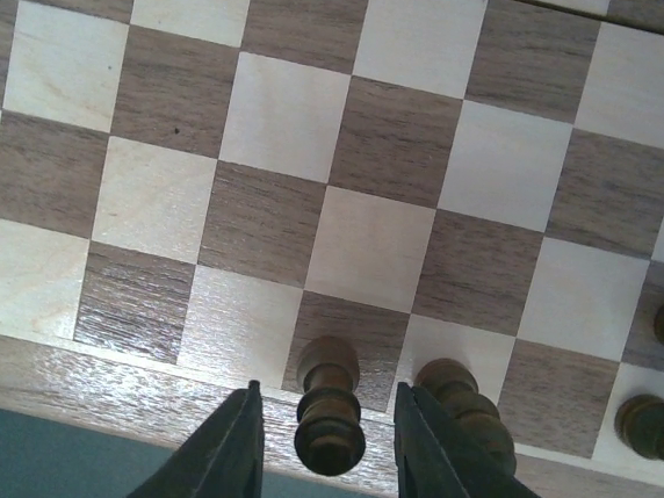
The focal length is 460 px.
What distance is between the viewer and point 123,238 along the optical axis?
0.124 meters

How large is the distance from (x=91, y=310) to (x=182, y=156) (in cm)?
5.1

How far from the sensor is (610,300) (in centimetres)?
12.8

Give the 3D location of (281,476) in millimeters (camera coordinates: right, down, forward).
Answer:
(-18, 79, 155)

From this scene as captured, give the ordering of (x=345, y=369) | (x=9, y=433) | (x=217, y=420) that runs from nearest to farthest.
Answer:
(x=217, y=420) < (x=345, y=369) < (x=9, y=433)

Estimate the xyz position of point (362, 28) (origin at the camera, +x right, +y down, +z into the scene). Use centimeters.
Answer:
(0.8, -5.8, 12.1)

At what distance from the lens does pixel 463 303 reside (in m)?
0.127

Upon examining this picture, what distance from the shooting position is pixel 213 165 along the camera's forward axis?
0.403ft

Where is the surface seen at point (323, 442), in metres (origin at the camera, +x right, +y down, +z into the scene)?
(-0.002, 0.035, 0.081)

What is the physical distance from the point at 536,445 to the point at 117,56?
0.160m

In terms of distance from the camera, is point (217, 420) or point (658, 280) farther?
point (658, 280)

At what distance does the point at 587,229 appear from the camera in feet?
0.414

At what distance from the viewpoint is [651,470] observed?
132 mm

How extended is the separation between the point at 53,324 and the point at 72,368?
0.045ft

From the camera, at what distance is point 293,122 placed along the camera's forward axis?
12.2 centimetres

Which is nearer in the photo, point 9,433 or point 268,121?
point 268,121

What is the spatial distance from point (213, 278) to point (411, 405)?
6.8cm

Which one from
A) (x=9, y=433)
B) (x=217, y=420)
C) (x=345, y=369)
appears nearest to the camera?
(x=217, y=420)

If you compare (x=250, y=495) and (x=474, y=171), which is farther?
(x=474, y=171)

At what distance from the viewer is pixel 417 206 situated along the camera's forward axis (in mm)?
125

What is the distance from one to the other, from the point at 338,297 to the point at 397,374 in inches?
1.09

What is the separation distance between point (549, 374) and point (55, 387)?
142mm

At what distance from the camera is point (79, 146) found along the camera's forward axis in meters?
0.122
